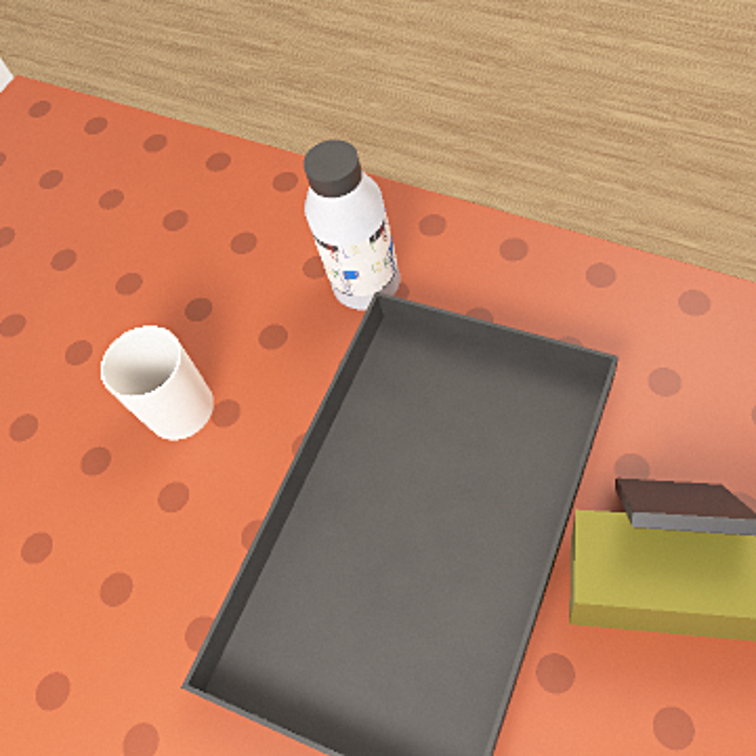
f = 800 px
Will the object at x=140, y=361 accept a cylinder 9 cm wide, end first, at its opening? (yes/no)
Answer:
no
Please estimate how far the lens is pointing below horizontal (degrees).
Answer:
60°
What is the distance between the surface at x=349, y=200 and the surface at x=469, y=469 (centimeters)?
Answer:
16 cm
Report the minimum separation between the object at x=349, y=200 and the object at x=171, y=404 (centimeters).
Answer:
10 cm
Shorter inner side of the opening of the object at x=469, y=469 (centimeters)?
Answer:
14 cm
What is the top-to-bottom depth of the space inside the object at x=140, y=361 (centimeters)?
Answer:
5 cm
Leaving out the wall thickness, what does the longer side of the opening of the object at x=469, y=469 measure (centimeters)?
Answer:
24 cm
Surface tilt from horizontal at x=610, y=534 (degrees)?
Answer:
0°
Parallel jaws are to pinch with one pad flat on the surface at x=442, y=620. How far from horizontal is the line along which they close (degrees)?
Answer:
90°
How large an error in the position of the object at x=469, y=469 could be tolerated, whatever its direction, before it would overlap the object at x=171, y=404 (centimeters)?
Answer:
7 cm
